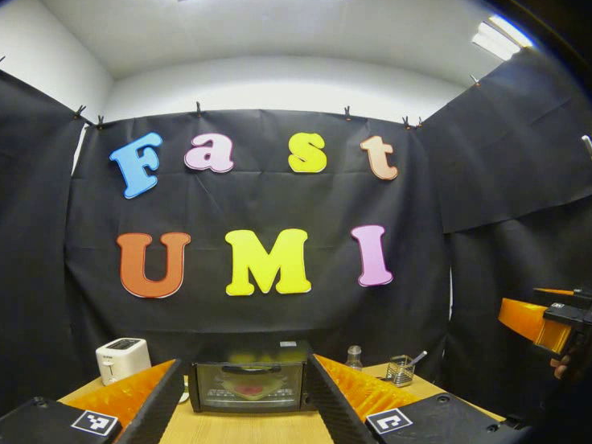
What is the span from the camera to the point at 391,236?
109.1 cm

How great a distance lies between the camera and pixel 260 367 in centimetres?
49.1

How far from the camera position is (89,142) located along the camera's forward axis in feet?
2.98

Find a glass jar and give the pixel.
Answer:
(400,370)

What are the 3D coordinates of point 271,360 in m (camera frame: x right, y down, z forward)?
(-0.045, 0.373, 0.529)

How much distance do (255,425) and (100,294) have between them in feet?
2.61

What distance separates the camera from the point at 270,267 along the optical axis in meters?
0.98

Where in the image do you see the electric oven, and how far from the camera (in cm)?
(251,387), 49.3 cm

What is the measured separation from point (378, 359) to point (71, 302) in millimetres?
1310

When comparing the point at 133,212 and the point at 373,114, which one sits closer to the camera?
the point at 133,212

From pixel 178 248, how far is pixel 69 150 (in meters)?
0.79

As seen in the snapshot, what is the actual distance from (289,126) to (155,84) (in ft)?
4.28

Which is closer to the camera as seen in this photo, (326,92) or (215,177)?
(215,177)

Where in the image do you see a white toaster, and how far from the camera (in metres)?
[121,359], 0.505 metres

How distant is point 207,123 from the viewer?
1127 mm

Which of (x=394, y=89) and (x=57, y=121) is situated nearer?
(x=57, y=121)

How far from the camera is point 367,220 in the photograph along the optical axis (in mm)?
1119

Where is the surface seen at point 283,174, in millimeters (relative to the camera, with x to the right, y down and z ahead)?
(-50, -239, 1134)

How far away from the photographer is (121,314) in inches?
29.90

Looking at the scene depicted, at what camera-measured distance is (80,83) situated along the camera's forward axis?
1.16 metres
